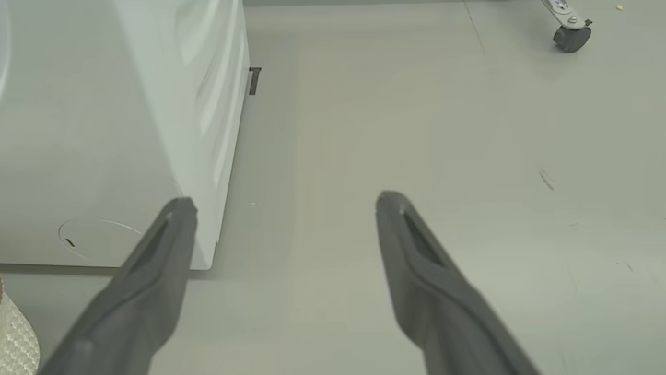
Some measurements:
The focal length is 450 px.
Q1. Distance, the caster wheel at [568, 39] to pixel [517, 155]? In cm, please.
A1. 31.1cm

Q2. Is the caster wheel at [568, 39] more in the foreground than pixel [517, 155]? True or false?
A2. false

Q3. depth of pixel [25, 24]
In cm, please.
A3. 27.8cm

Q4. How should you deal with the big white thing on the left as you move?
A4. Steer your gripper around it rather than trying to grasp it, since it's far too wide for your fingers.

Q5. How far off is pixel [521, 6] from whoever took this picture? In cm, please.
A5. 97.7cm

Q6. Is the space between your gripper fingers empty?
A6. Yes, it's empty.

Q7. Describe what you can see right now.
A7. Your two grey gripper fingers are open above a smooth, pale floor, with a large white appliance-like unit on the left and a dark caster at the top right.

